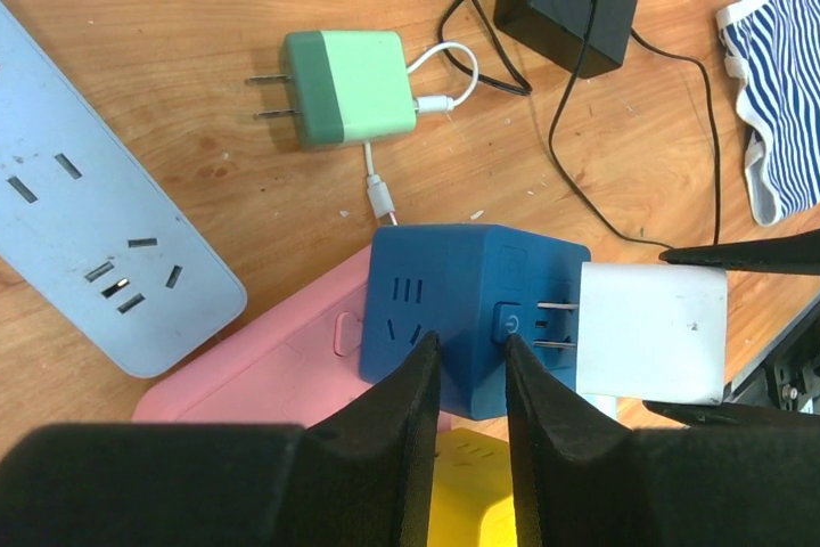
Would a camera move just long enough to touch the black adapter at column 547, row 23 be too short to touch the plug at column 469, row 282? no
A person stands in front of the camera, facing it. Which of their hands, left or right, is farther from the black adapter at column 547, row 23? right
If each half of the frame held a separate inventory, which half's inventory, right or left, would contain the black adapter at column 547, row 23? right
